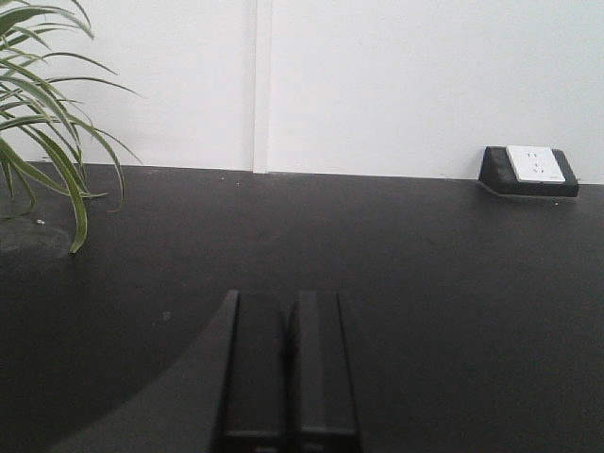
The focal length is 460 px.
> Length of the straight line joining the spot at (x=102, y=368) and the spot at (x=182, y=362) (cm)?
31.4 cm
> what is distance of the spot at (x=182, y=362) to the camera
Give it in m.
0.087 m
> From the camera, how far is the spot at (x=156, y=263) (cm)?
52.4 cm
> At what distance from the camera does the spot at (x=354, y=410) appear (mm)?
76 mm
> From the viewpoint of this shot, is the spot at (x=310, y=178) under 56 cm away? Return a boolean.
False
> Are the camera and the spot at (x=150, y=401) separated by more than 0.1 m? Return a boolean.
False
